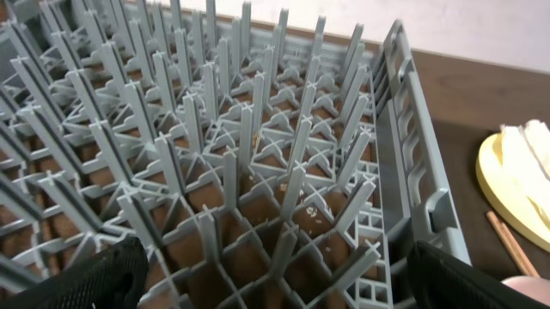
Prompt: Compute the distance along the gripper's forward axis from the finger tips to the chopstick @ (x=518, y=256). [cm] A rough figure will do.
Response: 13 cm

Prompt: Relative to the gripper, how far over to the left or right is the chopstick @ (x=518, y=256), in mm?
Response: right 242 mm

